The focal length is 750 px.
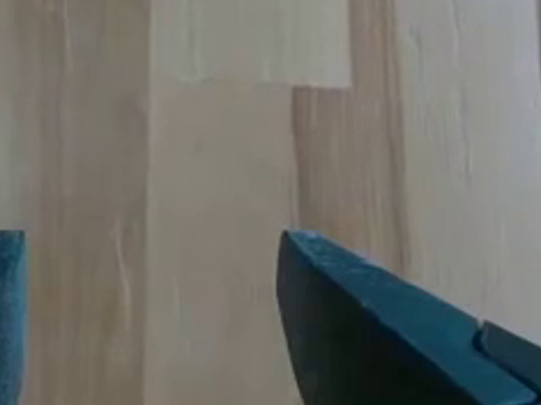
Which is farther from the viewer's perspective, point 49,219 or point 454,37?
point 454,37

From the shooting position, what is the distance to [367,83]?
0.17 meters

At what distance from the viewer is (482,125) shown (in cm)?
17.5

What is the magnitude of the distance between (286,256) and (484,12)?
9.5 centimetres

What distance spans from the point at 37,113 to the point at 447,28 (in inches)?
3.60

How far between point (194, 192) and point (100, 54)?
0.114ft

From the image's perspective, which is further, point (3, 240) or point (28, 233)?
point (28, 233)

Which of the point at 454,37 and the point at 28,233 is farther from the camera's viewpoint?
the point at 454,37

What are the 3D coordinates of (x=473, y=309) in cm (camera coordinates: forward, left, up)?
(17.1, -4.1, -2.2)

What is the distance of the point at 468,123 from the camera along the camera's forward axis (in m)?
0.17

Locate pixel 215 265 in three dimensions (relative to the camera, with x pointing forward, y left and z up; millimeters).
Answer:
(156, 12, -13)

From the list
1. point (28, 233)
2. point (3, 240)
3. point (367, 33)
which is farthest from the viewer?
point (367, 33)

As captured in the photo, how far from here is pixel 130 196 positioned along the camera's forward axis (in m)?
0.15

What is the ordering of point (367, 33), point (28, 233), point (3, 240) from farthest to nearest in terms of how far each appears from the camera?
point (367, 33) → point (28, 233) → point (3, 240)

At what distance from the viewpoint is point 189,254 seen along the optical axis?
15.4 cm

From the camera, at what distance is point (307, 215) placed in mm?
162

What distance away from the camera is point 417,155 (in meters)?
0.17

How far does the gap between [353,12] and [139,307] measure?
0.08 metres

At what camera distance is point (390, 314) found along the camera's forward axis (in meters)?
0.09

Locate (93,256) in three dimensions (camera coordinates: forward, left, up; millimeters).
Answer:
(149, 36, -11)

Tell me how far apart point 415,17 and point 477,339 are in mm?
107

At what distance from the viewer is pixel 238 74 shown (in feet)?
0.53
